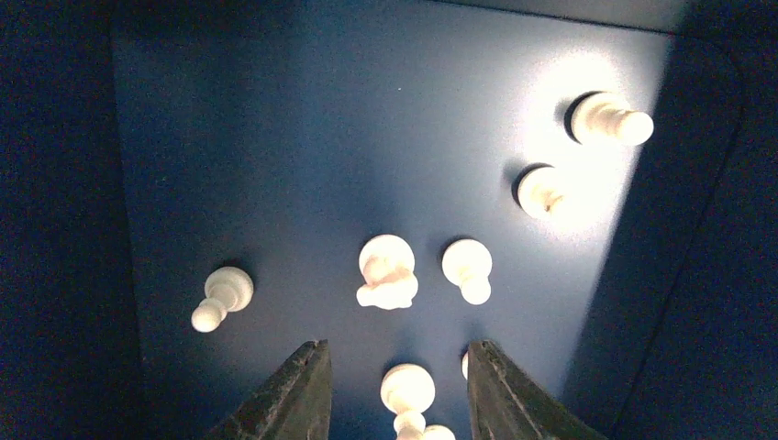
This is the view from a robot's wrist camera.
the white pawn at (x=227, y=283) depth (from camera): 0.130 m
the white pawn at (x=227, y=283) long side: 0.022 m
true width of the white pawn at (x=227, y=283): 0.013 m
